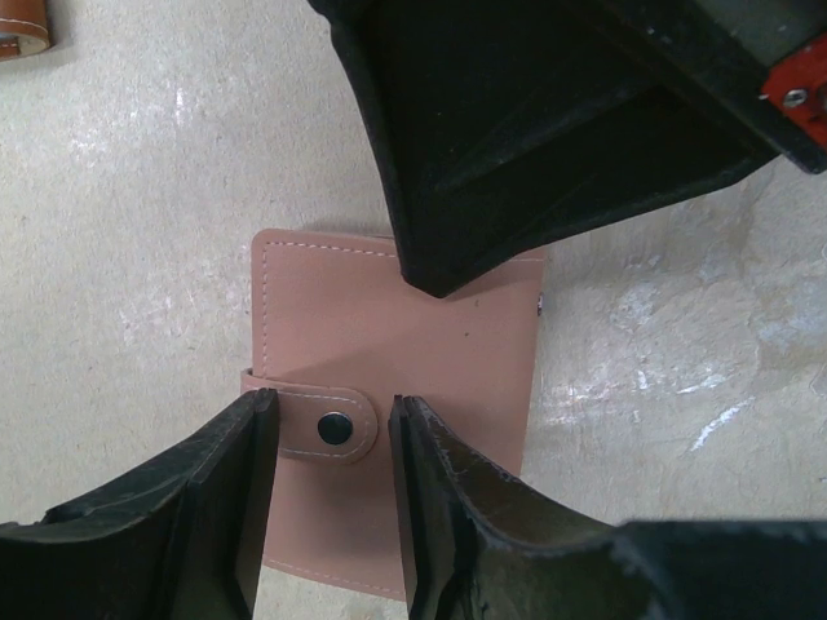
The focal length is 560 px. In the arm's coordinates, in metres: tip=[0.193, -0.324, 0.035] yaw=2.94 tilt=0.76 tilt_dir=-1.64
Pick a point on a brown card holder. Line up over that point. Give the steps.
Brown card holder: at (361, 341)
Going straight down, the gripper lands at: (337, 401)
Offset right in the picture ≈ 0.006 m
Offset up in the picture ≈ 0.016 m
Picture right, in the arm's axes = (cos(yaw), sin(yaw)) = (cos(2.94), sin(2.94)) = (-0.980, 0.200)
Picture up, in the arm's axes = (-sin(yaw), cos(yaw)) = (-0.200, -0.980)
Move = offset right · picture right + offset up · picture up = 0.006 · (-0.980, 0.200) + 0.016 · (-0.200, -0.980) = (-0.009, -0.014) m
Goal = tip + move = (0.193, -0.324) + (-0.009, -0.014) = (0.184, -0.338) m
Length of the move = √((-0.009)² + (-0.014)²) = 0.017 m
Lined up to begin with (within 0.02 m)? 0.017 < 0.02, so yes
